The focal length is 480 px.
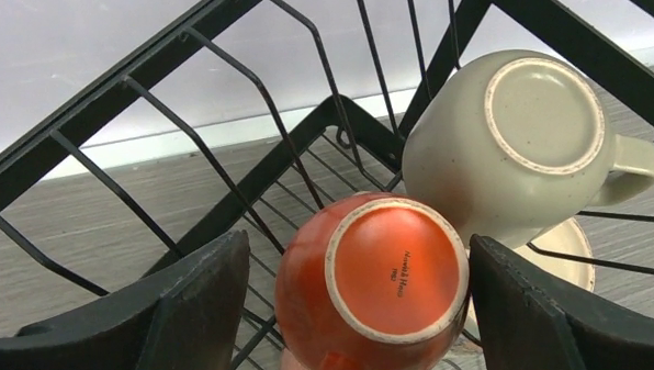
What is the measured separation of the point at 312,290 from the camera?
125 mm

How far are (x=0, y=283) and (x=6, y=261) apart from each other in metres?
0.016

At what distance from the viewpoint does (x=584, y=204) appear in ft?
0.482

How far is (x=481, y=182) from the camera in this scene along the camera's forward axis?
0.467 ft

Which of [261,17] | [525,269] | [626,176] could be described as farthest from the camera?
[261,17]

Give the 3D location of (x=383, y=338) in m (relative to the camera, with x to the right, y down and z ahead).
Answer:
(0.014, 0.038, 0.115)

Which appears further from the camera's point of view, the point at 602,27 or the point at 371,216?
the point at 602,27

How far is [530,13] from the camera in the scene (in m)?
0.172

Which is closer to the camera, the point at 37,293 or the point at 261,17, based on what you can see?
the point at 261,17

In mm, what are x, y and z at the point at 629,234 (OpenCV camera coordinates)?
(265, 43, 393)

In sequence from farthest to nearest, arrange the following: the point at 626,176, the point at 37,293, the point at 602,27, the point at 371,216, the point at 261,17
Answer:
1. the point at 602,27
2. the point at 37,293
3. the point at 261,17
4. the point at 626,176
5. the point at 371,216

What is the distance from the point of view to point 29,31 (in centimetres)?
27.4

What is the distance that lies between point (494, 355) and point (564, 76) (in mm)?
91

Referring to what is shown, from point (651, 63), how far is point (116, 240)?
0.521 meters

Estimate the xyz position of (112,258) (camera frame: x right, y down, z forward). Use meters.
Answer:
(-0.157, 0.054, 0.362)

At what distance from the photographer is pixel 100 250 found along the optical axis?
1.192 feet

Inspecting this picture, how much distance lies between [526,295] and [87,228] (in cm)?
35.1

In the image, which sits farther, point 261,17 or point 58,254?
point 58,254

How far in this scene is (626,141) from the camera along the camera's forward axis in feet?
0.491

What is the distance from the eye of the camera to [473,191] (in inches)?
5.73

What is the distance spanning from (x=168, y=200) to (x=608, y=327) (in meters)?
0.351

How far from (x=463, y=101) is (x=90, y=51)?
0.808 feet

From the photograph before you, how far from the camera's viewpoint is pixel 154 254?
364mm
